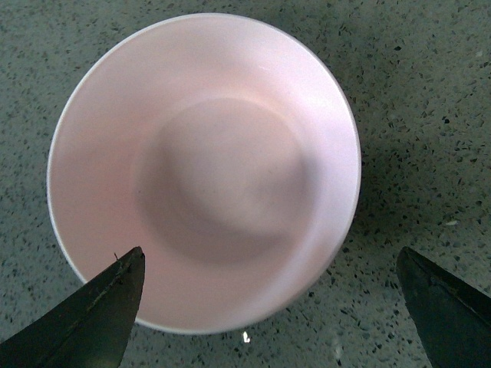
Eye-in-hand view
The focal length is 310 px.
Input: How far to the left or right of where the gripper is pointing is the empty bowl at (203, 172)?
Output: About 29 mm to the left.
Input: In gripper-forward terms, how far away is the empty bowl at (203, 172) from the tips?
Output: Around 61 mm to go.
